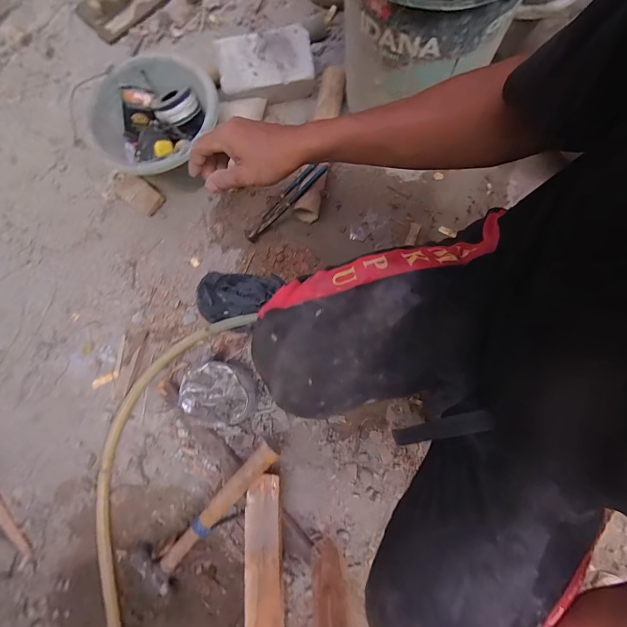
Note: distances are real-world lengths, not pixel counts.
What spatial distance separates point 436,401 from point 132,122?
30.54 inches

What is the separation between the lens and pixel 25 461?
2.127ft

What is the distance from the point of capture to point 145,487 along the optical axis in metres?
0.640

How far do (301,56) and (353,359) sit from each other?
694 millimetres

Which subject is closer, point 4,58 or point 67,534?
point 67,534

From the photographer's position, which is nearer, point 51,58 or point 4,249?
point 4,249

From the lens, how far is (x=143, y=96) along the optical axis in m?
0.683

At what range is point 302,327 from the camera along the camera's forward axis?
289 mm

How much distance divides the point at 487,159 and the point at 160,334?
2.081 feet

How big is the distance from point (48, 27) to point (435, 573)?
136.8cm

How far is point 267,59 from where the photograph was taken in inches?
27.37

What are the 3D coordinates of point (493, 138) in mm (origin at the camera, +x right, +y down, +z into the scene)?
(170, -165, 319)

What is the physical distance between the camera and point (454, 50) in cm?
49.9

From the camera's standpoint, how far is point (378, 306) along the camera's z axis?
0.304 meters

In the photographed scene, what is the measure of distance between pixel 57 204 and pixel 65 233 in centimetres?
7.8

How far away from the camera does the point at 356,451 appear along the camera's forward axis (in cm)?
63.4

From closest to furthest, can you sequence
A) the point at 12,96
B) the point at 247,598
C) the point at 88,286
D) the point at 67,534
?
the point at 247,598 < the point at 67,534 < the point at 88,286 < the point at 12,96

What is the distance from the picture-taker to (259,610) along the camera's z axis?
53.7cm

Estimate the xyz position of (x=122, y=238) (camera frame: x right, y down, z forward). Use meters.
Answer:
(-0.424, -0.167, 0.750)

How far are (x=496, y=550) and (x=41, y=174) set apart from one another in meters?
1.076

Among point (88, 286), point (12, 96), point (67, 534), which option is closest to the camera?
point (67, 534)

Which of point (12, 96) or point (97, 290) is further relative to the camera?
point (12, 96)

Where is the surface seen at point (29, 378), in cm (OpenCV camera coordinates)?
(-57.8, 13.2, 68.7)
